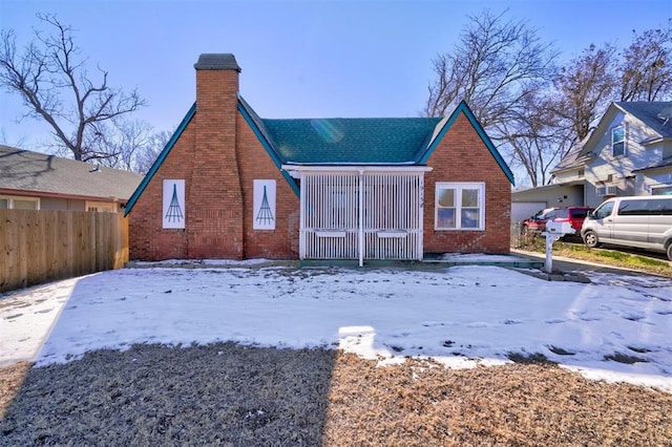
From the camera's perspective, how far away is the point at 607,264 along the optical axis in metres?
10.1

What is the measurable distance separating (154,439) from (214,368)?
1028mm

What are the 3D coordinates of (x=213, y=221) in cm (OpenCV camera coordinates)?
(-370, -5, 961)

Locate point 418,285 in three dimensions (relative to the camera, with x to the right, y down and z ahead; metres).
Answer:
(1.79, 1.36, 6.91)

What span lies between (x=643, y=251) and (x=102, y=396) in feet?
52.0

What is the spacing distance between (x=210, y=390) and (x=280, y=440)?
1.00 metres

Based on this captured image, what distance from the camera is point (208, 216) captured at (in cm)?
961

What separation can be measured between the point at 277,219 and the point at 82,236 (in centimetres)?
515

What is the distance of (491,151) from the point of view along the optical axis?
1049 cm

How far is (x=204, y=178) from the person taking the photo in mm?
9602

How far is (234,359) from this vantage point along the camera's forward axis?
3600 millimetres

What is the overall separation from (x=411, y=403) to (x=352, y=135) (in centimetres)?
1037

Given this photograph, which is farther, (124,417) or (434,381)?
(434,381)

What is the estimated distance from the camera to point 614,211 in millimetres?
11484

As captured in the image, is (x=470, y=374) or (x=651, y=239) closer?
(x=470, y=374)

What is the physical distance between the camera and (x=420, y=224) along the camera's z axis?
9.23 metres

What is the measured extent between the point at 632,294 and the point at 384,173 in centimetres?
606

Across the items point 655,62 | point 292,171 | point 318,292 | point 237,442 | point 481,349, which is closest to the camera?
point 237,442

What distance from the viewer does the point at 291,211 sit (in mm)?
9836

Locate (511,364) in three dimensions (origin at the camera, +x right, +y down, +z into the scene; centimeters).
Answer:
(194, 156, 350)

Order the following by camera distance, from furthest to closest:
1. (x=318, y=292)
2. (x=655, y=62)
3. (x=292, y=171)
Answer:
1. (x=655, y=62)
2. (x=292, y=171)
3. (x=318, y=292)

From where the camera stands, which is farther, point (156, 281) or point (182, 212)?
point (182, 212)

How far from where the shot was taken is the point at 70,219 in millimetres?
8094
